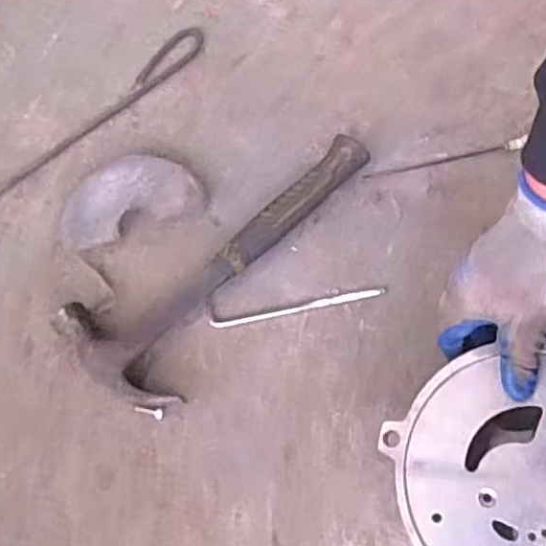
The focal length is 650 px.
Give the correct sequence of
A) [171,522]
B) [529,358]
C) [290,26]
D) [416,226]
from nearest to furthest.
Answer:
[529,358] → [171,522] → [416,226] → [290,26]

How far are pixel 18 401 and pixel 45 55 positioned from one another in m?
0.368

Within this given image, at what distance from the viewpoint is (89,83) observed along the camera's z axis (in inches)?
26.94

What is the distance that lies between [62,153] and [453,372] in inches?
17.02

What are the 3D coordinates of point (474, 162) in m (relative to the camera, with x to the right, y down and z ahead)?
(0.196, -0.108, 0.616)

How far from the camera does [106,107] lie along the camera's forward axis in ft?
2.212

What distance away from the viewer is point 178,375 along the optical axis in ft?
1.898

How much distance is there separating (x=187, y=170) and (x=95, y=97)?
147 mm

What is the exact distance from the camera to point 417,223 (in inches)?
23.82

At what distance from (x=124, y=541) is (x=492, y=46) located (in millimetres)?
586

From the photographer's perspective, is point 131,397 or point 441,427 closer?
point 441,427

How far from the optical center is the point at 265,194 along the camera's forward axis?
62.5 cm

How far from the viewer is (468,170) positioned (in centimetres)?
61.6

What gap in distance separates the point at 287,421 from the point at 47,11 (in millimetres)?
518

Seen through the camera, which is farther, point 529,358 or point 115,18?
point 115,18

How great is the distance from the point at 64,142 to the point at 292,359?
324 mm

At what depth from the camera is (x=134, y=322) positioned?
595mm

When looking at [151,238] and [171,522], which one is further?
[151,238]

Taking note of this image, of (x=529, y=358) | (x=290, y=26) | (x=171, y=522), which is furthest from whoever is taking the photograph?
(x=290, y=26)

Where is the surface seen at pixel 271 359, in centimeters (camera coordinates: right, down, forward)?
(-0.1, 7.7, 57.8)

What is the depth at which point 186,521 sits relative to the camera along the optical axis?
541mm

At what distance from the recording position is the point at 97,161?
0.644 metres

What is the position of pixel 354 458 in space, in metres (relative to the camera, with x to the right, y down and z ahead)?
(0.068, 0.154, 0.542)
